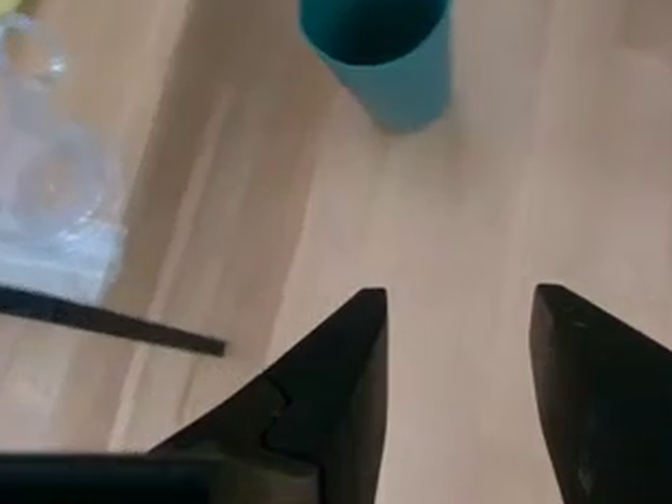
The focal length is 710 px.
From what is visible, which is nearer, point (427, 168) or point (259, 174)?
point (427, 168)

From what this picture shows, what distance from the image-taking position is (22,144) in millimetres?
377

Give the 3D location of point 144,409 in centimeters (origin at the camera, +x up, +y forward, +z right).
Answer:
(-10.3, 48.2, -12.5)

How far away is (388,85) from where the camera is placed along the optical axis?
15.14 inches

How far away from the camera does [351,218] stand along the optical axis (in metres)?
0.475

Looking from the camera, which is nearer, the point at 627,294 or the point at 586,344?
the point at 586,344

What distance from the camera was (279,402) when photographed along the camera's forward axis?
0.236 ft

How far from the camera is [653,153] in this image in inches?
16.98

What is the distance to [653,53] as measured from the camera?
44.6cm

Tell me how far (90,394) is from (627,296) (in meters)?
0.357

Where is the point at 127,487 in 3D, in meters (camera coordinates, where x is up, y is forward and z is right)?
(-0.012, 0.037, -0.010)

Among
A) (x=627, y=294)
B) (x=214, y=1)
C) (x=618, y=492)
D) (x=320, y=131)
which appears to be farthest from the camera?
(x=214, y=1)

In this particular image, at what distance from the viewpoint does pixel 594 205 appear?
0.434m

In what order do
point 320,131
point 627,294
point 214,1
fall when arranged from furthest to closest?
point 214,1
point 320,131
point 627,294

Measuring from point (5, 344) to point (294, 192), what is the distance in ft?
0.766

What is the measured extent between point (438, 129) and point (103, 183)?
8.81 inches

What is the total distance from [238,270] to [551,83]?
24.7cm

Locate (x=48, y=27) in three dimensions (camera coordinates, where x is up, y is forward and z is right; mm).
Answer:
(124, 392, -158)

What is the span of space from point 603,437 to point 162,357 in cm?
44.0

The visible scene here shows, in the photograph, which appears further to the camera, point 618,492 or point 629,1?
point 629,1

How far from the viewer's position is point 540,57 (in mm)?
467

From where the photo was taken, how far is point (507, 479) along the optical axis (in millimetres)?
411

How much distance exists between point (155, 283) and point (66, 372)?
0.281 feet
